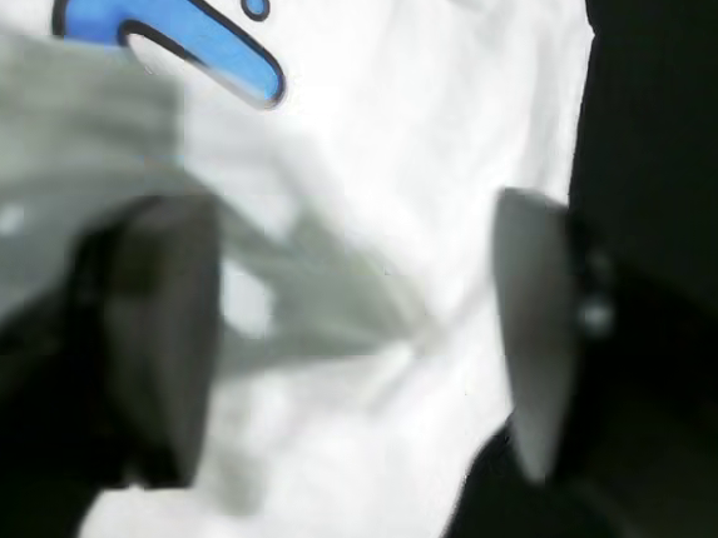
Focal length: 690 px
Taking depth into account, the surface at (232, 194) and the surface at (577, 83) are 16.6 cm apart.
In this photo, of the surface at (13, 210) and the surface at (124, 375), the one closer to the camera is the surface at (124, 375).
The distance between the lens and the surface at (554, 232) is 9.1 cm.
